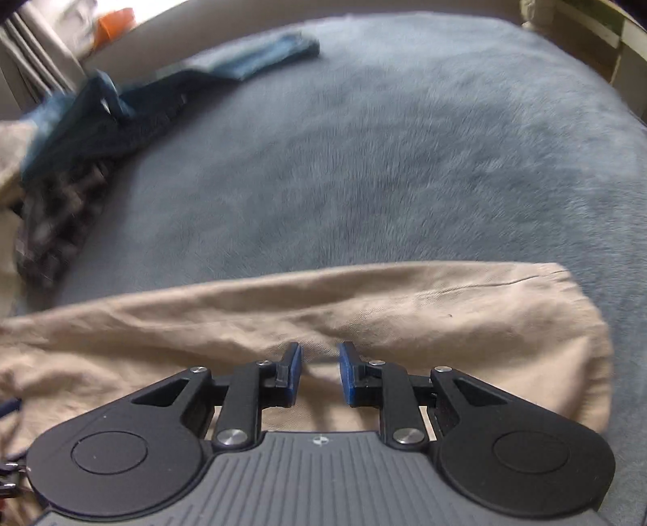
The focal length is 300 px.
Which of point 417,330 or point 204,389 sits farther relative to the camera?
point 417,330

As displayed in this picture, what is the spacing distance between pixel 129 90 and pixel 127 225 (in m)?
0.236

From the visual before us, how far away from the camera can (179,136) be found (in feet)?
1.041

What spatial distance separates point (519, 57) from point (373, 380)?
19.66 inches

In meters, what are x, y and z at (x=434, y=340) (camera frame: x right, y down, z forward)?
(0.057, 0.031, 0.140)

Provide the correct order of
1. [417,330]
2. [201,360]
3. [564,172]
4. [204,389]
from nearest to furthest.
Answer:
[204,389]
[417,330]
[201,360]
[564,172]

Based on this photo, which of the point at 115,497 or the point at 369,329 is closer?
the point at 115,497

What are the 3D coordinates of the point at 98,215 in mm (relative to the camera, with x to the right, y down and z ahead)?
(-274, -76, 292)

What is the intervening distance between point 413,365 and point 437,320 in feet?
0.083

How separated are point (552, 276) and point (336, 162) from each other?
185 millimetres

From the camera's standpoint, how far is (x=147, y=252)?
239 mm

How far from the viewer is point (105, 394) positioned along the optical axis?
0.554 feet

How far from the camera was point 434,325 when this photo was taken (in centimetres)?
14.1

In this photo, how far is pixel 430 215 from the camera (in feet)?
0.647

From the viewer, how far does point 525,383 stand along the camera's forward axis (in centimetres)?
12.3

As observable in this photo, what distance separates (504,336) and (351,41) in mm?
447

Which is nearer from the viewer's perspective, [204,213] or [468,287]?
[468,287]

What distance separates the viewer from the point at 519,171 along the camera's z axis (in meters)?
0.200

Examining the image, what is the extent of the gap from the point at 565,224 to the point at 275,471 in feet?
0.806

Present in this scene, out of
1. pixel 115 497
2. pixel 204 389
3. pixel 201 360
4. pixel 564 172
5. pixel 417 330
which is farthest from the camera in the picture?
pixel 564 172

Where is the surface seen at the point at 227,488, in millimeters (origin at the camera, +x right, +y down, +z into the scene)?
(-16, 37, 41)

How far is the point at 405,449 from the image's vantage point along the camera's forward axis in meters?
0.053

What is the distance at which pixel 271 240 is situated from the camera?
214mm
